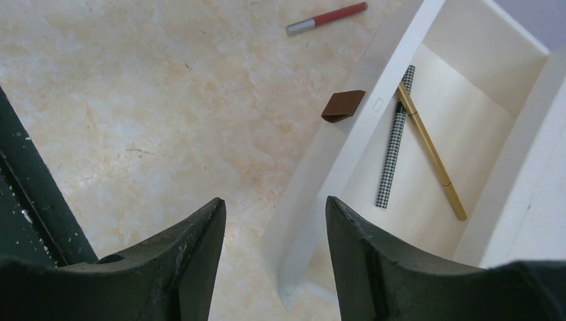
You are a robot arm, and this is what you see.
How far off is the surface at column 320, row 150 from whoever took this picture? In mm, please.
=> 215mm.
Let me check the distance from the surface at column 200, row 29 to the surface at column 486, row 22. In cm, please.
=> 31.1cm.
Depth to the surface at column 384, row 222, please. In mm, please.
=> 252mm.
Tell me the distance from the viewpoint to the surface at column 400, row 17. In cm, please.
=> 21.8cm.
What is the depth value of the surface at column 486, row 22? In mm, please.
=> 218mm.
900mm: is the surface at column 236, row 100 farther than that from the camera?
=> Nope.
